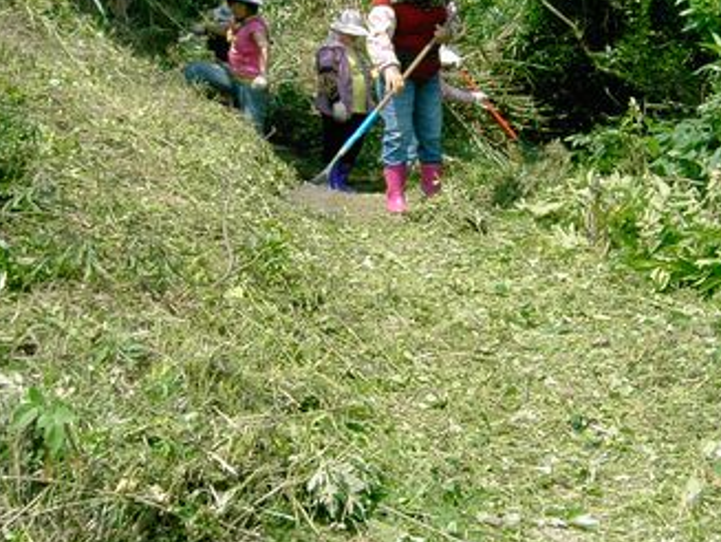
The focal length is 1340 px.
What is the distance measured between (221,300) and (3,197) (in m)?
0.83

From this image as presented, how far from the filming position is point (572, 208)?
265 inches

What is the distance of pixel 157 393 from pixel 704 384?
1.96 metres

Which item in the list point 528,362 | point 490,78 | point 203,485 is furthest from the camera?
point 490,78

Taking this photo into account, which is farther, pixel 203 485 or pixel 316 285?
pixel 316 285

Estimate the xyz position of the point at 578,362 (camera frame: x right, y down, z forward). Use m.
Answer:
(0.82, 0.34, 4.99)

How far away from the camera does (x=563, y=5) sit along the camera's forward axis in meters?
9.52

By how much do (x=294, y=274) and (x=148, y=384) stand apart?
1388mm

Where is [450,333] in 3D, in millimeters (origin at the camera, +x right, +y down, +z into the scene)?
(353, 245, 5223)

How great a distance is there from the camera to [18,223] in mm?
4582

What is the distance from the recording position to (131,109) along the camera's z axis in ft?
21.3

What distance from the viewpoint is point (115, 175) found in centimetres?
549

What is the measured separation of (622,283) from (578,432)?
1637mm

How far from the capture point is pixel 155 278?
4.62m

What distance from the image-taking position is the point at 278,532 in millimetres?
3552

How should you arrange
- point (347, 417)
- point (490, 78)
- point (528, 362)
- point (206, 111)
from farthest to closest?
point (490, 78)
point (206, 111)
point (528, 362)
point (347, 417)

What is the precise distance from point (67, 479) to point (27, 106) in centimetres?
268

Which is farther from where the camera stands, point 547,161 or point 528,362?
point 547,161

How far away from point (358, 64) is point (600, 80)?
210cm

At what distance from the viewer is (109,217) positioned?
16.1ft

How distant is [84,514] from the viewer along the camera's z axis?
3.24m

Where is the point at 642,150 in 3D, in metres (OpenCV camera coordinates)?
(1.52, -0.65, 7.16)

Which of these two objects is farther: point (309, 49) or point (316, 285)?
point (309, 49)
